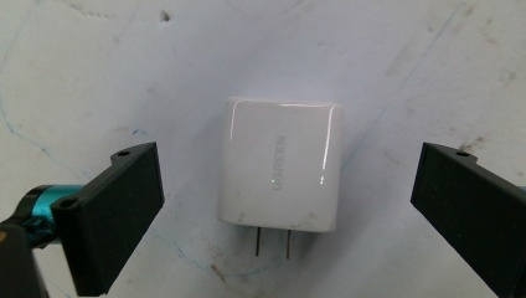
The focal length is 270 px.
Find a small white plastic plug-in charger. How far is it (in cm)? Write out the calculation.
Location: (282, 134)
Edge pixels: (276, 227), (283, 102)
Size in pixels = √((283 − 276)² + (227 − 102)²) = 125 px
Actual size ≈ 4.4 cm
Depth = focal length × actual size ÷ size in pixels = 270 × 4.4 ÷ 125 = 9.5 cm
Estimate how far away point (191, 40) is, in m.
0.126
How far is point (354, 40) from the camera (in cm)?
12.1
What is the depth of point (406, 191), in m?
0.117
